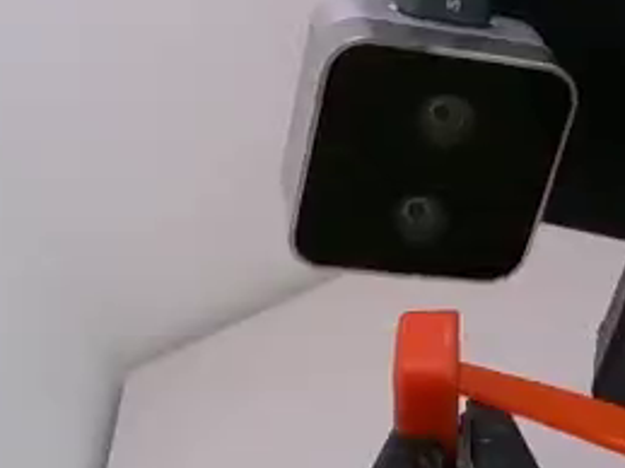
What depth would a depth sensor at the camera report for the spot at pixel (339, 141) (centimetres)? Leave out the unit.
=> 14.6
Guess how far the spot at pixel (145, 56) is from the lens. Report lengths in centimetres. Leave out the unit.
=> 88.2
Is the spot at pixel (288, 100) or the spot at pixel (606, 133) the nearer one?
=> spot at pixel (606, 133)
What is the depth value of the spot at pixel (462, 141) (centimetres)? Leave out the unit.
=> 14.7
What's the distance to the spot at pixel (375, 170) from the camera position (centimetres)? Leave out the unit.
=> 14.8
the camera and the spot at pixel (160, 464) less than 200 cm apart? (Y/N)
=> Y
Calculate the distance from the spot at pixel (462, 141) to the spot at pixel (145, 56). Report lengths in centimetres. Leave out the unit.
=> 77.0
